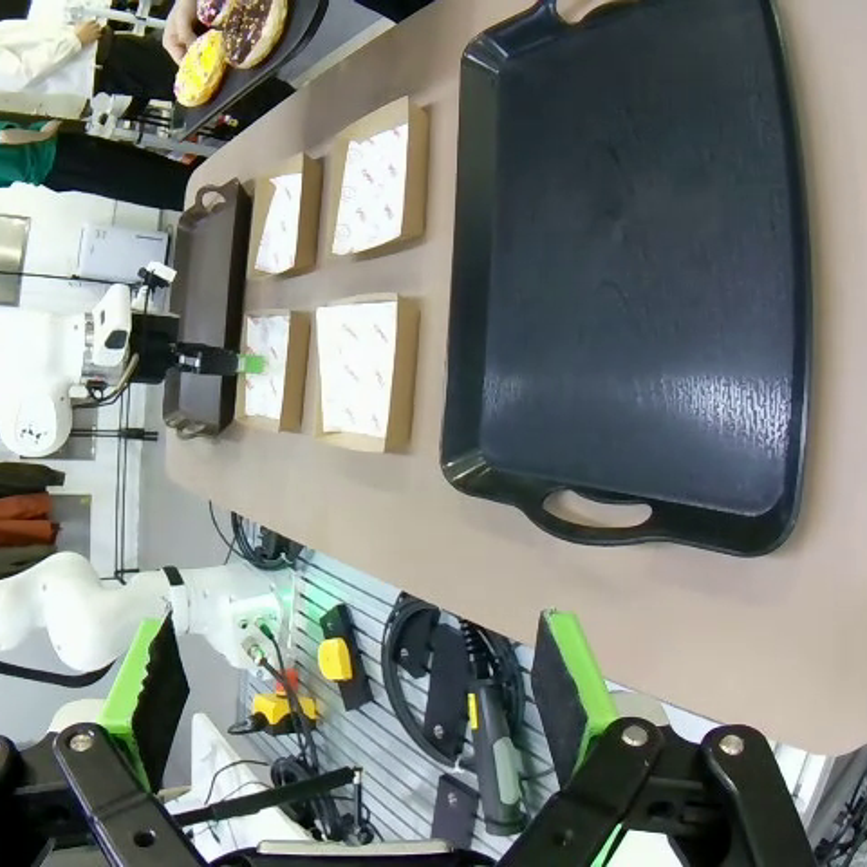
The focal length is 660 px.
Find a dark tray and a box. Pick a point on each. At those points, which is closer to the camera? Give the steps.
Dark tray: pixel (210, 262), depth ≈ 102.1 cm
Box: pixel (363, 392), depth ≈ 63.2 cm
Depths: 63.2 < 102.1
Answer: box
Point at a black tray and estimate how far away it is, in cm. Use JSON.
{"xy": [633, 289], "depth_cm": 39.1}
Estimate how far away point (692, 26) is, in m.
0.329
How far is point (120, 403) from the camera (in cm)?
404.3
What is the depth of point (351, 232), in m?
0.652
